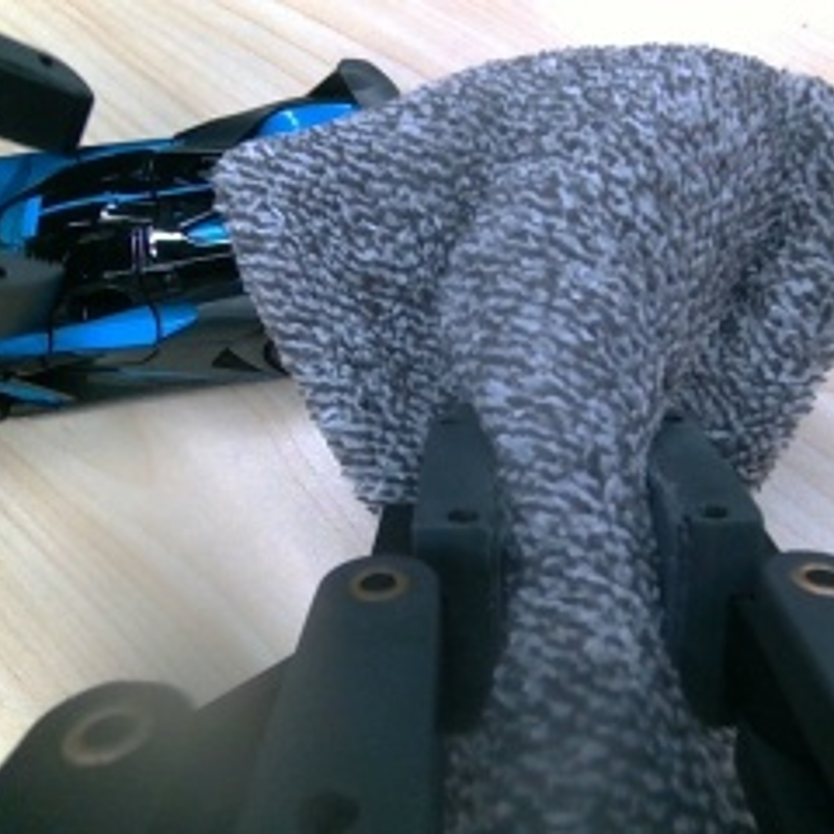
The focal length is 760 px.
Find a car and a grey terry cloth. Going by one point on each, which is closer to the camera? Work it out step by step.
Car: at (99, 210), depth ≈ 16.9 cm
Grey terry cloth: at (568, 244), depth ≈ 8.4 cm
Compare the depths: 8.4 < 16.9
Closer to the camera: grey terry cloth
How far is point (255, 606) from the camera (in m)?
0.17
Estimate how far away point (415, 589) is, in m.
0.06
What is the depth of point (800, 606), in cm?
6.3
